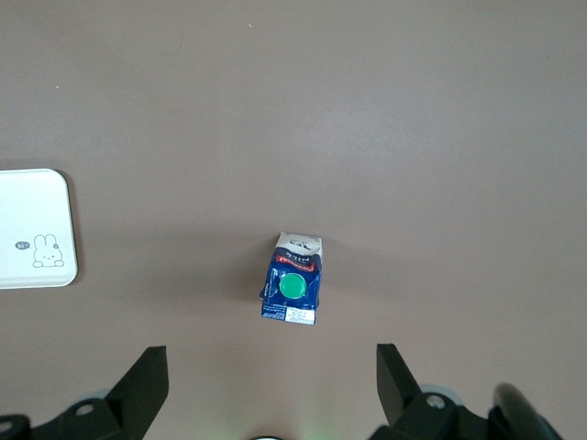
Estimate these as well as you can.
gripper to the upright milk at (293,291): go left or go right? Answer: It's right for the upright milk at (293,291).
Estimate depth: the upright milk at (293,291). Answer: Maybe 0.452 m.
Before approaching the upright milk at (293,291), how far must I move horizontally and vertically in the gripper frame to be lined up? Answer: It's 0.011 m right and 0.062 m down in the gripper's frame.
